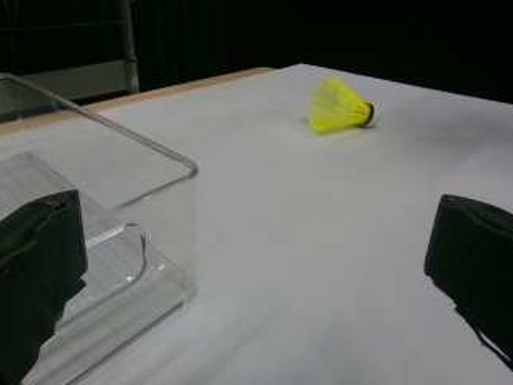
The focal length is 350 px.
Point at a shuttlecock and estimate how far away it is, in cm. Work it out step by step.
Pixel: (339, 105)
Endpoints: (312, 93), (355, 127)
Apparent size = sqrt((355 - 312)**2 + (127 - 93)**2) = 55 px
Real size ~ 6.6 cm
Depth = focal length * real size / apparent size = 350 * 6.6 / 55 = 42.0 cm
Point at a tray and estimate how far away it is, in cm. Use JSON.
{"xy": [148, 153], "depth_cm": 17.9}
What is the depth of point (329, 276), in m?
0.210
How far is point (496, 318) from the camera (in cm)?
6.9
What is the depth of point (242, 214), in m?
0.261
